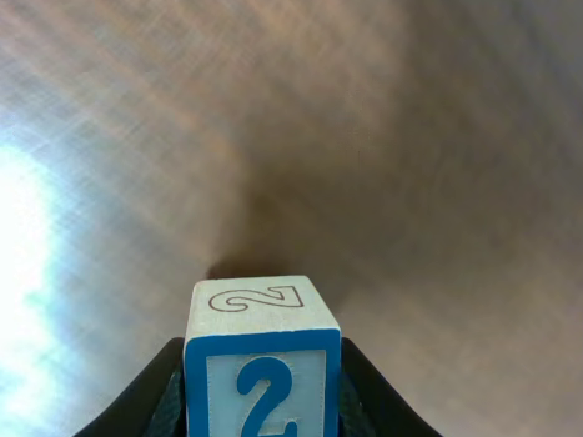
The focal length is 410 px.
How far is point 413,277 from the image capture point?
0.12m

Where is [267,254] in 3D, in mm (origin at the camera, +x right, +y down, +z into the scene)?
(-7, 10, 110)

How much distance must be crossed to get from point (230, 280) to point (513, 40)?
0.10 meters

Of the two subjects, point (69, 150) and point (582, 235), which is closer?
point (69, 150)

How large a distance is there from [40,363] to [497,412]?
144 millimetres

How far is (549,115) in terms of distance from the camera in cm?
11.7

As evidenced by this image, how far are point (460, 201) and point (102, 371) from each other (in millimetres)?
110

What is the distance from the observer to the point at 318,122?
10.4cm

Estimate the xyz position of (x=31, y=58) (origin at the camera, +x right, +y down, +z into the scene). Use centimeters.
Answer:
(-5.8, -3.6, 8.6)

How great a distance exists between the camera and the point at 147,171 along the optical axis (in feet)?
0.32

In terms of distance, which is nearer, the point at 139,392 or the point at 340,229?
the point at 139,392

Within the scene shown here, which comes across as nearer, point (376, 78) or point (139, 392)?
point (139, 392)

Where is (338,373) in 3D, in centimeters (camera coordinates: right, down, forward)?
(0.9, 3.0, 8.0)

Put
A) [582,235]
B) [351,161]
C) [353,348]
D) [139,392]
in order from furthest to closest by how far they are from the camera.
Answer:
[582,235] → [351,161] → [353,348] → [139,392]

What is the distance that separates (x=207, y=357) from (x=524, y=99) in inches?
4.16

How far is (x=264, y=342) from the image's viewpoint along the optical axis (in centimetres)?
7.6

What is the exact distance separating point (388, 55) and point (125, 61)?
6.4cm

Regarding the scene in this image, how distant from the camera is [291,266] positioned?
0.11 m

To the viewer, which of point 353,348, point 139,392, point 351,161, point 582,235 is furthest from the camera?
point 582,235

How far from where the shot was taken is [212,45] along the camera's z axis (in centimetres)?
9.4

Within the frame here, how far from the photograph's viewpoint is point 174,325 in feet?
0.36

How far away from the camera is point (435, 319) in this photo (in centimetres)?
12.7

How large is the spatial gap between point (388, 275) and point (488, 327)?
0.131 ft
